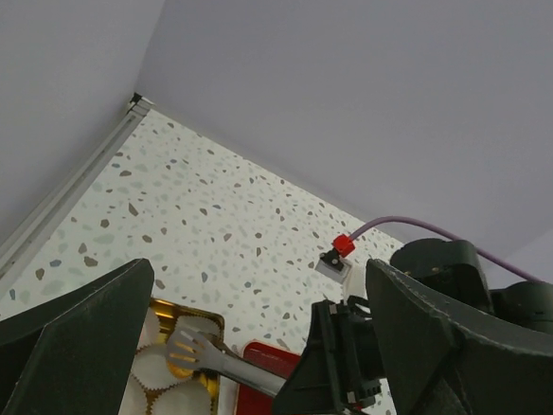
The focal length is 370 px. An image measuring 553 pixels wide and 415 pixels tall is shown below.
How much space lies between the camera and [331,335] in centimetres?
35.1

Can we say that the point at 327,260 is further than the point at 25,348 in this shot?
Yes

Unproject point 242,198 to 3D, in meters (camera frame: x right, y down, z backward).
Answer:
(-0.079, -0.021, -0.868)

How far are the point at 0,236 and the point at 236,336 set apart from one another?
398 mm

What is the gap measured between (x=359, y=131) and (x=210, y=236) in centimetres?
46.3

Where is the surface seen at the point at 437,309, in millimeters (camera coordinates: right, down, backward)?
(40, 25, -91)

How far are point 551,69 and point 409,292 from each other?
0.93 metres

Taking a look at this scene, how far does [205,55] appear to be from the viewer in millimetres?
846

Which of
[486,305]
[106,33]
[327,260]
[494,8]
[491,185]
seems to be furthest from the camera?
[491,185]

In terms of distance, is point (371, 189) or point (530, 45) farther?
point (371, 189)

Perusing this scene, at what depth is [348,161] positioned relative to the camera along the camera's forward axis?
0.99 metres

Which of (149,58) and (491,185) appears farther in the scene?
(491,185)

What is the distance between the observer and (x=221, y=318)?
1.924 feet

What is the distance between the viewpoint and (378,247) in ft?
3.40

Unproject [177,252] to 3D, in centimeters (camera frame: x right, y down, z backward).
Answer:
(-18.1, 8.2, -67.8)

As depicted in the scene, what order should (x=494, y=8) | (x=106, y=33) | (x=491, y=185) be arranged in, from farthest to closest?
1. (x=491, y=185)
2. (x=494, y=8)
3. (x=106, y=33)

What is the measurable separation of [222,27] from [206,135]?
264 millimetres

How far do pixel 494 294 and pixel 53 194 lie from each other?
2.224 ft

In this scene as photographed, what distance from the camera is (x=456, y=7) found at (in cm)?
72.3

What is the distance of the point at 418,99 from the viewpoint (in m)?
0.86

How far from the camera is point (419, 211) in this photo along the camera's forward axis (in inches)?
42.41

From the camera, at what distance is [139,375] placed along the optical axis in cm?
49.3

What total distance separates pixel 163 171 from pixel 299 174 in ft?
1.28
